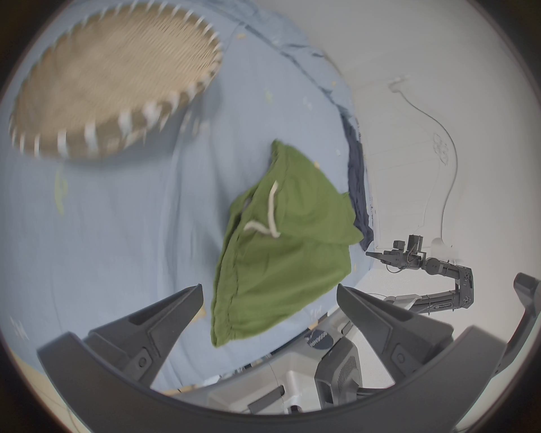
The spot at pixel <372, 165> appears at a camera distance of 88.8 cm.
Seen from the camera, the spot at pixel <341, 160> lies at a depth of 54.9 cm.
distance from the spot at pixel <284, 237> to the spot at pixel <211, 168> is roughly 15.7 cm
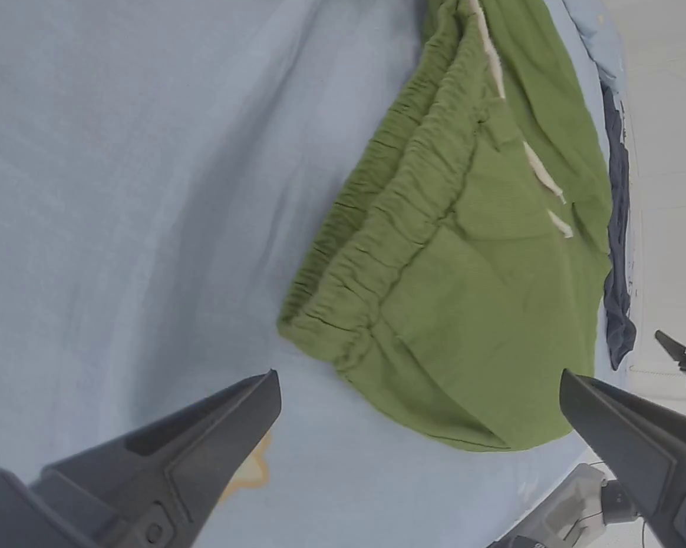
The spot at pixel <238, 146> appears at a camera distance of 10.0 cm.
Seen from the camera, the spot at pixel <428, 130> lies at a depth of 10.5 cm.
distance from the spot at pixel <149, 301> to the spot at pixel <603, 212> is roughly 39.4 cm
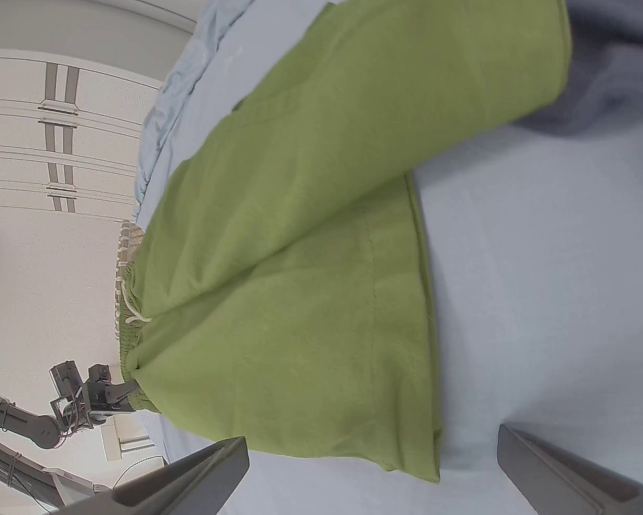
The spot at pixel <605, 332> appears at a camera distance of 4.7 cm.
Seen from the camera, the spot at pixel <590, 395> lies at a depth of 4.5 cm.
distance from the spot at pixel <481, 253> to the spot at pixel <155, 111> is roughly 107.8 cm
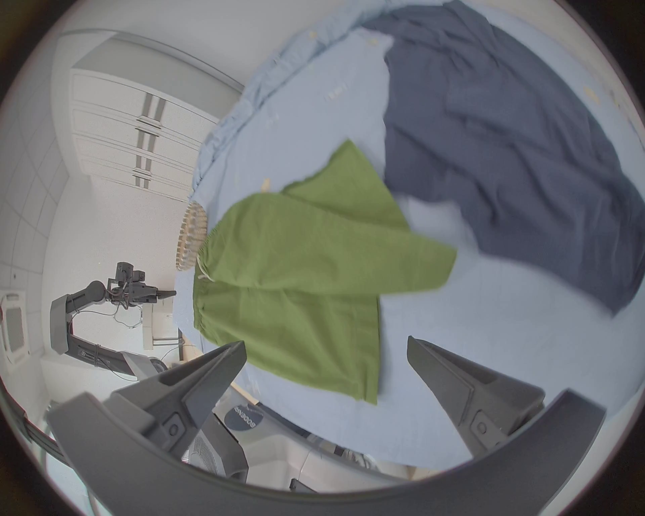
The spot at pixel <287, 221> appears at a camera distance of 23.0 cm.
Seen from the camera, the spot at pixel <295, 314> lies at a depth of 22.0 cm.
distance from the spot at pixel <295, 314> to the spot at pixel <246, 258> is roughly 12.6 cm
